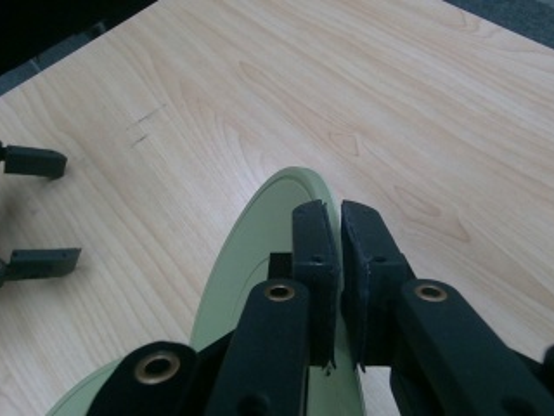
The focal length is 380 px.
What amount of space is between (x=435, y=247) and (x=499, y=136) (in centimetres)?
10.4

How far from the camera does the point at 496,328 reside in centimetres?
20.8

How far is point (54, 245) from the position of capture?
0.296m

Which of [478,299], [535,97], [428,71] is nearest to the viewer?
[478,299]

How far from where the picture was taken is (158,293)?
25.9 cm

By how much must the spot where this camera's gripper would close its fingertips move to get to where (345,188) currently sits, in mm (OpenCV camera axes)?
(34, -21, 159)

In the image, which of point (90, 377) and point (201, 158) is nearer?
point (90, 377)

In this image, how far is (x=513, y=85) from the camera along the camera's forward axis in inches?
11.32

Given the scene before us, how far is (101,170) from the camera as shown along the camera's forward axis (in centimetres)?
32.4

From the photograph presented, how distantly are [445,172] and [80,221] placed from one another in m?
0.279

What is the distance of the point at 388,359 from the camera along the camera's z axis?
0.078 meters

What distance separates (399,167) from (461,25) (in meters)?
0.167

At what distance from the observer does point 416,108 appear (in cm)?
29.4

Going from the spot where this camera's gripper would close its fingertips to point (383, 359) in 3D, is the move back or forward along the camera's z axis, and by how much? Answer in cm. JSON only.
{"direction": "back", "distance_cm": 3.4}

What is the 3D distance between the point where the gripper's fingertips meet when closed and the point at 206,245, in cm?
17.2

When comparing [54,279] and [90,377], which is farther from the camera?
[54,279]

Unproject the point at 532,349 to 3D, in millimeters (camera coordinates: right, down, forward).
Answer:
(142, 78, 199)

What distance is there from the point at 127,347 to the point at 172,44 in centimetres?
29.5

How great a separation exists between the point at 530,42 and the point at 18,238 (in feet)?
1.474

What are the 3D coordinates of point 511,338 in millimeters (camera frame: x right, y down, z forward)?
(133, 74, 204)

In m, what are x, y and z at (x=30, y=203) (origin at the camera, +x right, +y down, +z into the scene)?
(-0.203, -0.004, 0.321)

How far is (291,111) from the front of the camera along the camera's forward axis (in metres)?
0.316

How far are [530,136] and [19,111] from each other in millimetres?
455

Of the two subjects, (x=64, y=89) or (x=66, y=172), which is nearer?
(x=66, y=172)

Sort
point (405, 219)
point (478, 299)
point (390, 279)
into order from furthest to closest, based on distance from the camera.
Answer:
point (405, 219) → point (478, 299) → point (390, 279)

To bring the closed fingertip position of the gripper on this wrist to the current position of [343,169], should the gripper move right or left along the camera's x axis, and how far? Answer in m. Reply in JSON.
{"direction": "right", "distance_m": 0.035}

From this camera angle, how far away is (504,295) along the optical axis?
215mm
